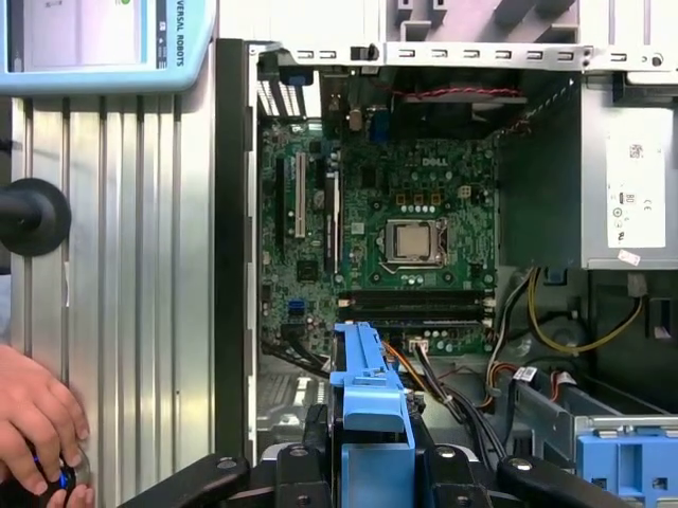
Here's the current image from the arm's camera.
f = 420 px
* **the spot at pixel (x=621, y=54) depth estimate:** 287 mm
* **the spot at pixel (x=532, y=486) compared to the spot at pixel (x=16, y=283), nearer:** the spot at pixel (x=532, y=486)
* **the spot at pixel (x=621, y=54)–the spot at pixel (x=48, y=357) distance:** 589 mm
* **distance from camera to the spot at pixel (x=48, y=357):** 450 mm
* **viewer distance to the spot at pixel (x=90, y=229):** 450 mm
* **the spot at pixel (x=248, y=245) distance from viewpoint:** 284 mm
